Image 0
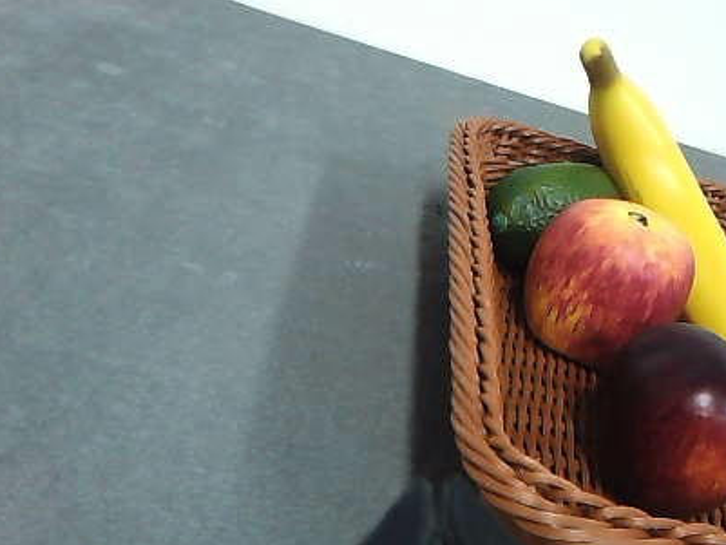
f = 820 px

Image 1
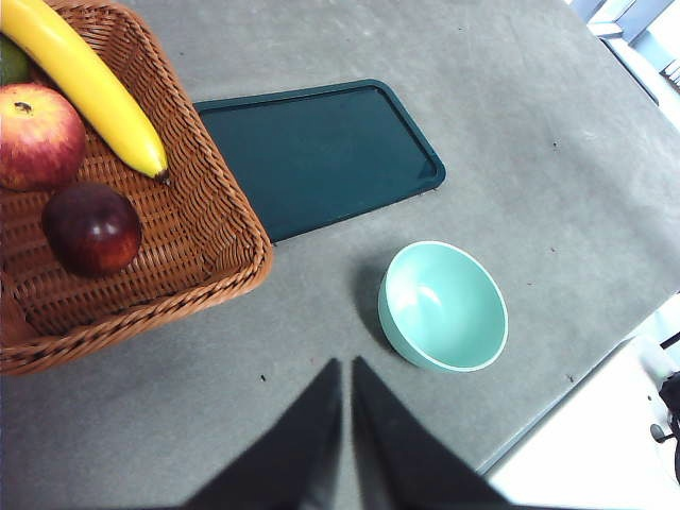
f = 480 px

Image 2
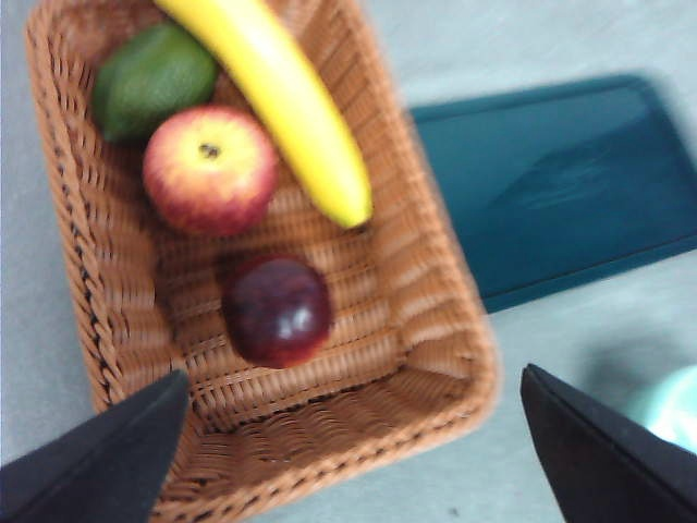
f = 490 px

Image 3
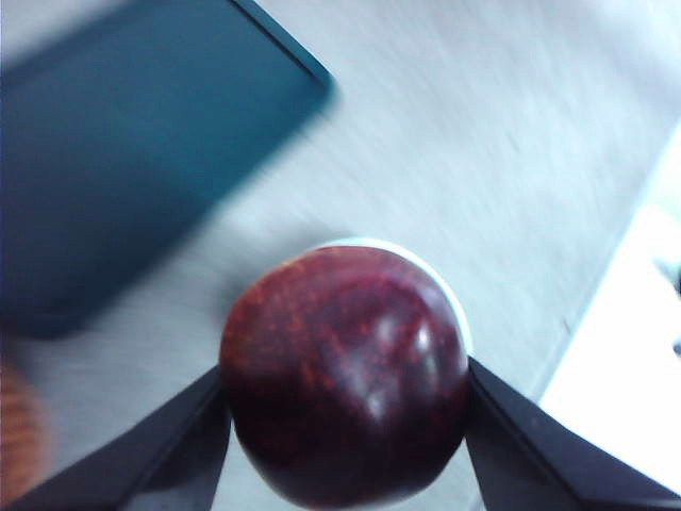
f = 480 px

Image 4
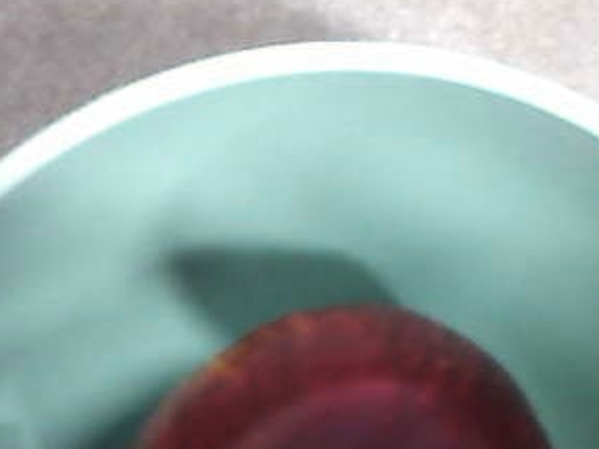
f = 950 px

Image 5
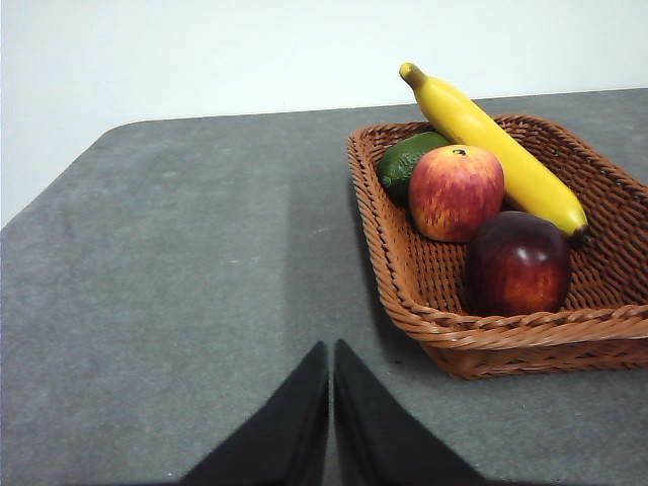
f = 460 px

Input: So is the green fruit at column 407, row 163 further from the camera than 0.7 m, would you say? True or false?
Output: False
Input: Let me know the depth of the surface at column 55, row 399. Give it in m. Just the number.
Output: 0.261
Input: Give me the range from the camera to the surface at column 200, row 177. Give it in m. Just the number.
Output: 0.514
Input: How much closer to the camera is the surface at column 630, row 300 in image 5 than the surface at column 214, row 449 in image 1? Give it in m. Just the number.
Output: 0.047
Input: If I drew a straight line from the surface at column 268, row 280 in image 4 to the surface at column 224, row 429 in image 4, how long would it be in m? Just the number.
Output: 0.045
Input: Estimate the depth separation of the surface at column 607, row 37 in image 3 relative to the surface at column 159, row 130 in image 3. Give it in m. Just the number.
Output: 0.179
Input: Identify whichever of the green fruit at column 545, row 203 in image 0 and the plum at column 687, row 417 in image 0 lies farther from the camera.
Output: green fruit
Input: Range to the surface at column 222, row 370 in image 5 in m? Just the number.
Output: 0.274
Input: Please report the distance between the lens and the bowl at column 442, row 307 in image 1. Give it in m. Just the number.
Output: 0.472
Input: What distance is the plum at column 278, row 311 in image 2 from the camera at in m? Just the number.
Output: 0.244
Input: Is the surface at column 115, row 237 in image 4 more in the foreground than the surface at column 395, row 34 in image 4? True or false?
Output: True
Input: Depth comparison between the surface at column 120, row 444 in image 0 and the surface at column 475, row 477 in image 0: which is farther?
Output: surface at column 120, row 444 in image 0
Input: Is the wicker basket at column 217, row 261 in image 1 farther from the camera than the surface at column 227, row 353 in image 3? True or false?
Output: True
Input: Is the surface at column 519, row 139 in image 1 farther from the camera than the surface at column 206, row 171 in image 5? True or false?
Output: True
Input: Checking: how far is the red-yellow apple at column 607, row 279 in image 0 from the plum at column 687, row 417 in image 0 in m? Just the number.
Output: 0.079
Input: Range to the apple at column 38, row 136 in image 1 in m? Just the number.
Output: 0.323
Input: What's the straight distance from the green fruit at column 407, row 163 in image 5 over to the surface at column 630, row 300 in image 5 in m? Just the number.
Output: 0.187
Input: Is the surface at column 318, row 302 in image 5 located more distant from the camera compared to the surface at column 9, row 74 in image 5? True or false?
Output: False
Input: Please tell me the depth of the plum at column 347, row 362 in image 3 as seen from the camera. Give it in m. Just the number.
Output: 0.100
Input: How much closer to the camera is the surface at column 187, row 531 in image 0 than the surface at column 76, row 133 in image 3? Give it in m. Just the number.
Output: 0.058
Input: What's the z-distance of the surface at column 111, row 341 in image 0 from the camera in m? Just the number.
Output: 0.311
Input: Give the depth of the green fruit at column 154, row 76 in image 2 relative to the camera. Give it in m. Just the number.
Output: 0.272
